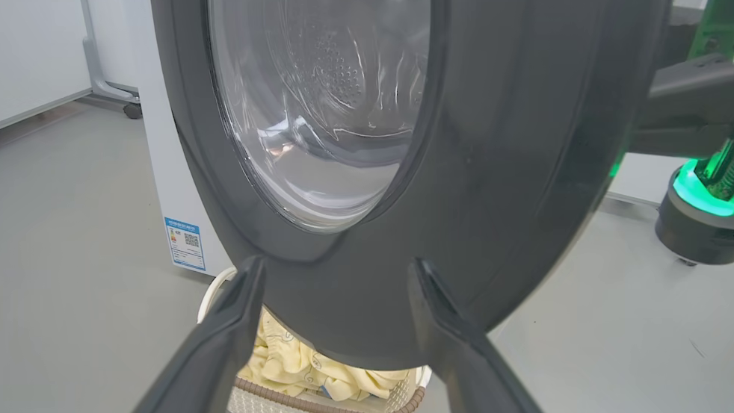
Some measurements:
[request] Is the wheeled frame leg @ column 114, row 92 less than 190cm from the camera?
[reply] Yep.
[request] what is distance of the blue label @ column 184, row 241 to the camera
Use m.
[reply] 0.606
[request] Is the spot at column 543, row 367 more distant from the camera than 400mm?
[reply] Yep.
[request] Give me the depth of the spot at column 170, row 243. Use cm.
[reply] 61.8
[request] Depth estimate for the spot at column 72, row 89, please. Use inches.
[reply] 43.5
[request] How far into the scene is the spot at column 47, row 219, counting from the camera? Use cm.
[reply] 73.0
